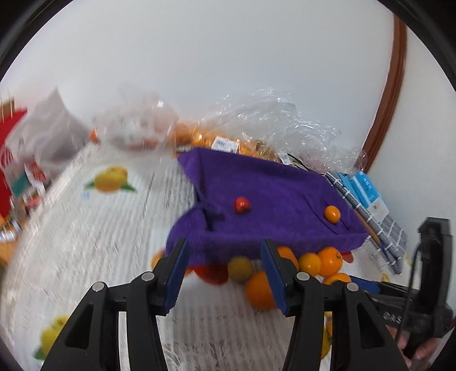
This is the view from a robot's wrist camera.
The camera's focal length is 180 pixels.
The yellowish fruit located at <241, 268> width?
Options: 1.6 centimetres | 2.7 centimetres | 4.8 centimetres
2.7 centimetres
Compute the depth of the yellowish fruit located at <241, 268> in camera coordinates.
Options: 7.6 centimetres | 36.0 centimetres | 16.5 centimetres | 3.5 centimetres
16.5 centimetres
